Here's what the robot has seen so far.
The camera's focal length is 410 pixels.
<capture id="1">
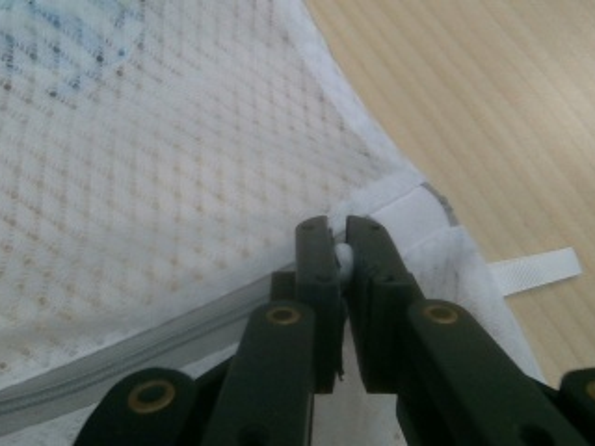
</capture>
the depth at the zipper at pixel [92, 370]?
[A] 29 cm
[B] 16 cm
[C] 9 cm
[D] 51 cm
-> [C] 9 cm
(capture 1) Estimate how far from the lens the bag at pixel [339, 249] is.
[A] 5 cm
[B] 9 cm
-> [B] 9 cm
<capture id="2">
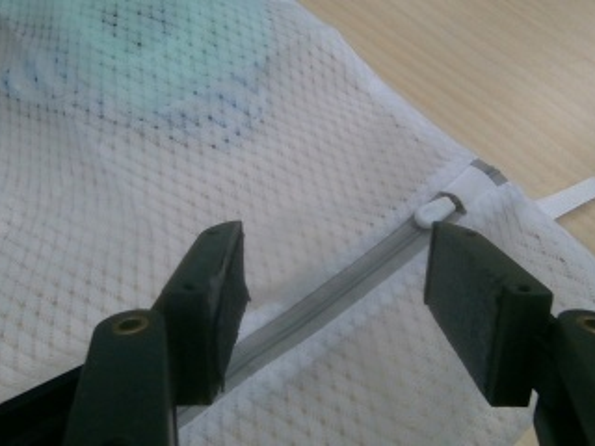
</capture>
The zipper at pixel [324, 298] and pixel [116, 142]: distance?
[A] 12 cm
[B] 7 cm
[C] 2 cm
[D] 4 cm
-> [A] 12 cm
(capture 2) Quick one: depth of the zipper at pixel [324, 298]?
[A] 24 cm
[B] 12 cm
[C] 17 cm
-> [C] 17 cm
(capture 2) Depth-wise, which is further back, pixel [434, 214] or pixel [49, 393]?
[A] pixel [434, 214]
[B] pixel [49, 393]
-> [A] pixel [434, 214]
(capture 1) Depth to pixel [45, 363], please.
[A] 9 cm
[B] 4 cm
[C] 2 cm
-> [A] 9 cm
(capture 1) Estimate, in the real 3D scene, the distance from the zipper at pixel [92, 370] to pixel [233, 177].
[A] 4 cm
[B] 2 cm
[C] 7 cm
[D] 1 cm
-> [C] 7 cm
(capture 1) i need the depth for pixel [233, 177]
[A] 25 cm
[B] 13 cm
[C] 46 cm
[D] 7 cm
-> [B] 13 cm
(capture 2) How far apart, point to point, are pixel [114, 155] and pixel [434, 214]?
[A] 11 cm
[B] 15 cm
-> [B] 15 cm
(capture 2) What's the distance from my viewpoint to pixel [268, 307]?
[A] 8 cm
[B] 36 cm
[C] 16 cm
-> [C] 16 cm
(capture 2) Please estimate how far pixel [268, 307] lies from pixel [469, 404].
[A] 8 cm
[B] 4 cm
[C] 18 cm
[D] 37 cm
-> [A] 8 cm
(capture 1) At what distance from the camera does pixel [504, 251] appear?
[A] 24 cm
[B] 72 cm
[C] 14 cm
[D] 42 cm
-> [C] 14 cm
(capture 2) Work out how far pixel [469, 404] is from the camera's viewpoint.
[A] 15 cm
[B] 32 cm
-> [A] 15 cm
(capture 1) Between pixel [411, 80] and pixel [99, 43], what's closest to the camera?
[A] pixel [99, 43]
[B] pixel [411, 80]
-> [A] pixel [99, 43]
